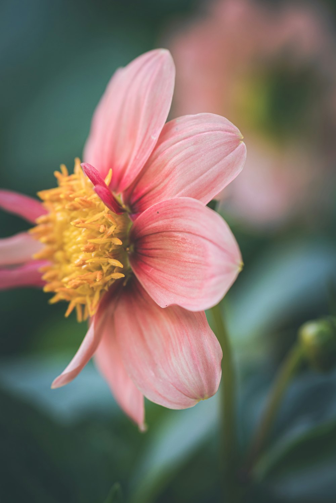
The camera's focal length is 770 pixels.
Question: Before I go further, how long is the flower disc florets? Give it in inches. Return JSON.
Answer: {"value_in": 1.1}

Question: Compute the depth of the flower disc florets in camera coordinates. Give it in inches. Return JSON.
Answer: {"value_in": 5.2}

